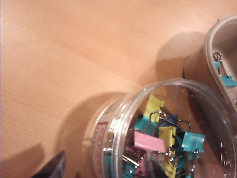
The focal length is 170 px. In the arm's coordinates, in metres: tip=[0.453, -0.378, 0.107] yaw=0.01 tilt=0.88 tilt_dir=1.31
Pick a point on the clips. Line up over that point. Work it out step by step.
Clips: at (159, 139)
Spot straight below the gripper: (105, 157)
Gap right in the picture: about 0.045 m
Gap up in the picture: about 0.012 m
Picture right, in the arm's axes = (cos(yaw), sin(yaw)) = (cos(0.01), sin(0.01)) = (1.000, 0.010)
Picture up, in the arm's axes = (-sin(yaw), cos(yaw)) = (-0.010, 1.000)
Move = gap right * picture right + gap up * picture up = 0.045 * (1.000, 0.010) + 0.012 * (-0.010, 1.000) = (0.045, 0.012) m
Target = tip + move = (0.453, -0.378) + (0.045, 0.012) = (0.498, -0.366) m
Length of the move = sqrt(0.045^2 + 0.012^2) = 0.047 m
Lined up to begin with (within 0.02 m)? 0.047 >= 0.02, so no
